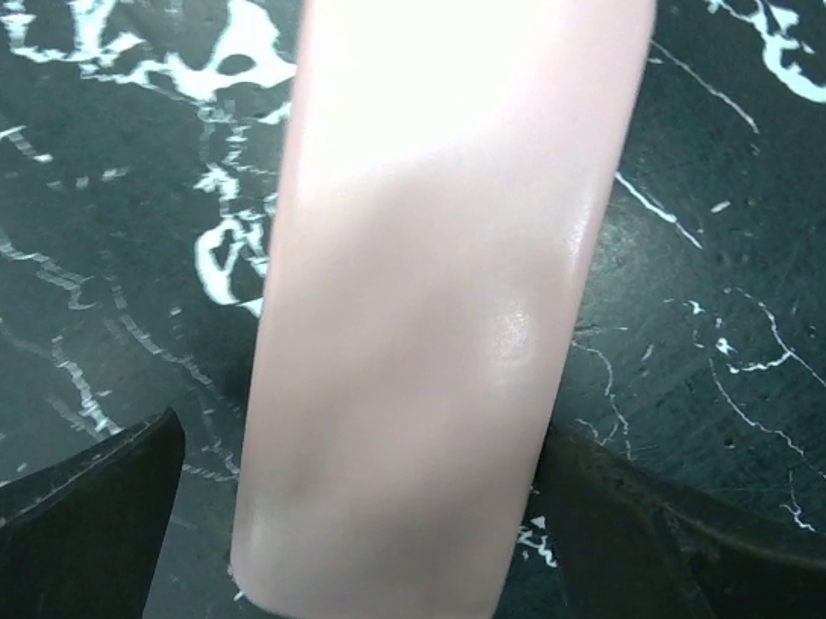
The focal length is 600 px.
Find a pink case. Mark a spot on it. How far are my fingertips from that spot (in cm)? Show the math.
Where the fingertips would meet: at (354, 430), depth ≈ 14.9 cm
Pink case: at (455, 138), depth ≈ 11.8 cm
Forward = object depth − fingertip depth = 11.8 − 14.9 = -3.1 cm
Right of the fingertips ≈ 2.0 cm
Down from the fingertips ≈ -6.2 cm
Total distance = √(forward² + right² + down²) = √((-3.1)² + 2.0² + (-6.2)²) = 7.2 cm
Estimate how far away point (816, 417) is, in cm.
16.0
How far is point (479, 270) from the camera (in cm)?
12.4
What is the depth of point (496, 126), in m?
0.117
